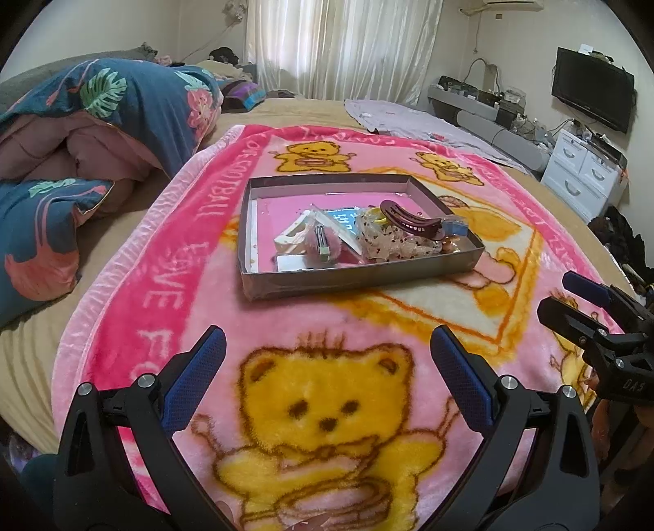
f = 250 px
(1) Of the point at (405, 92) and the point at (293, 149), which one is farther from the camera?
Solution: The point at (405, 92).
(2) Estimate the distance that separates the point at (406, 363) and the point at (405, 92).
Solution: 307.8 cm.
(3) What is the distance between the camera and the point at (486, 284)?
Solution: 29.6 cm.
(4) Who is nearer to the camera, the point at (263, 259) or the point at (406, 363)?
Solution: The point at (406, 363).
(5) Distance from the point at (299, 286) to the point at (486, 284)?
Solution: 25.1 cm.
(6) I want to know how far the point at (299, 286) is from the camera.
Solution: 24.8 cm.
